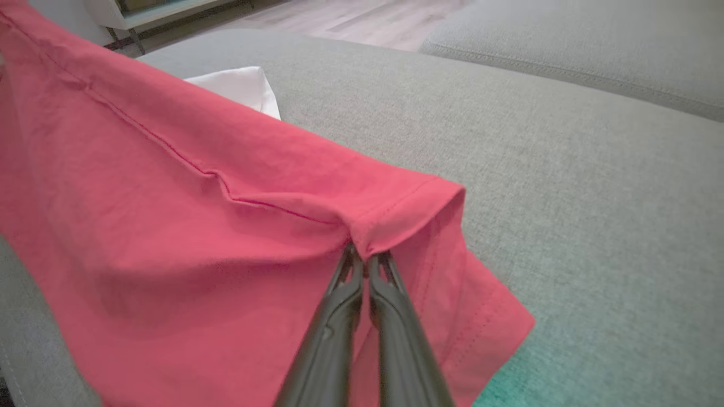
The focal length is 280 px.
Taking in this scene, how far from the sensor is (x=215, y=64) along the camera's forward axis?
1.086 ft

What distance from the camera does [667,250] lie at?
0.13 metres

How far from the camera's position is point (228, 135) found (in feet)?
0.45

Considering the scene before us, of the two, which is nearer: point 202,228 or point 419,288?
point 419,288

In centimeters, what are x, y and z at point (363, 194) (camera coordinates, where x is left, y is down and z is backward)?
(-0.1, -1.4, -12.4)

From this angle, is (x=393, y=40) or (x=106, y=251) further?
(x=393, y=40)

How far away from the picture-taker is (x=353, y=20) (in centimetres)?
171.1

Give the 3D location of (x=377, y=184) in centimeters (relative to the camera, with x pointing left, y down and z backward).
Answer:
(-0.7, -1.9, -12.6)

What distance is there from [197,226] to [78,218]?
6.2cm

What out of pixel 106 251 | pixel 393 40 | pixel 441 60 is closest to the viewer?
pixel 106 251

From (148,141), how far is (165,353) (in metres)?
0.11

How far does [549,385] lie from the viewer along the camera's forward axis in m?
0.10

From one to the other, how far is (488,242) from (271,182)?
4.38 inches

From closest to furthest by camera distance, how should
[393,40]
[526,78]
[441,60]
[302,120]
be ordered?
[302,120], [526,78], [441,60], [393,40]

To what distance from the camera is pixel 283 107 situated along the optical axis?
0.24m

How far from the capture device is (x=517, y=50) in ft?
1.36

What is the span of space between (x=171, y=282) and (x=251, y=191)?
5.3cm

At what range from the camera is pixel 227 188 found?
0.14 metres

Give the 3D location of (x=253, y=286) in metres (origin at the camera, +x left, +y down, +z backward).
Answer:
(0.047, 0.026, -0.119)

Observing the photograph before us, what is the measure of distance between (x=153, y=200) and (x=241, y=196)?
47 mm

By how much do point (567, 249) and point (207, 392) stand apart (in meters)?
0.17

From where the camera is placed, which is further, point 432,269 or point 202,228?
point 202,228

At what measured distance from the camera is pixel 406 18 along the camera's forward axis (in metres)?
1.69
